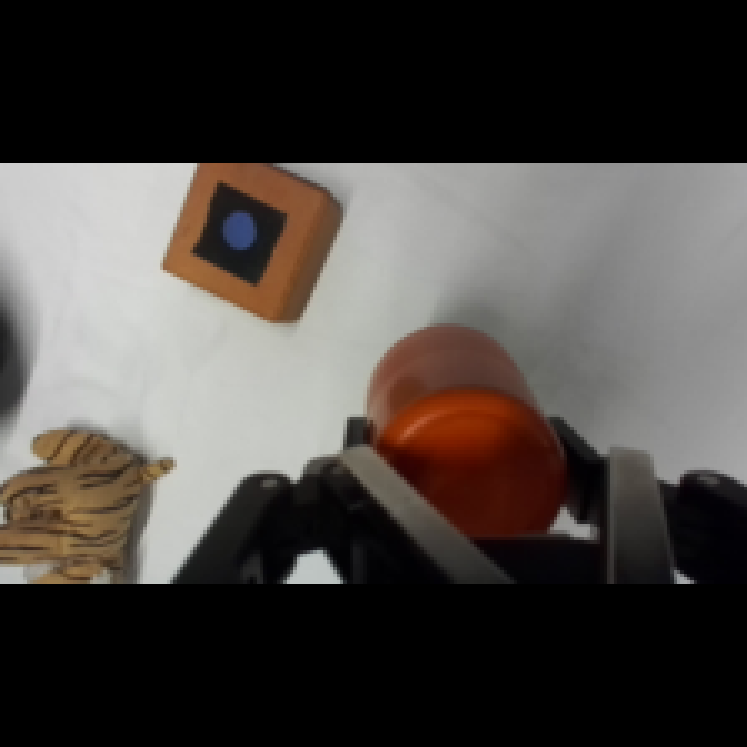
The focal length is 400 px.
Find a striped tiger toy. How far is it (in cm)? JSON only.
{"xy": [68, 501], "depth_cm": 26.5}
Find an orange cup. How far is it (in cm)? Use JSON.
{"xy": [458, 425], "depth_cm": 12.0}
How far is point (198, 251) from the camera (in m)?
0.258
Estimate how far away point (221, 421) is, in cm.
30.8
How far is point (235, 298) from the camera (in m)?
0.257
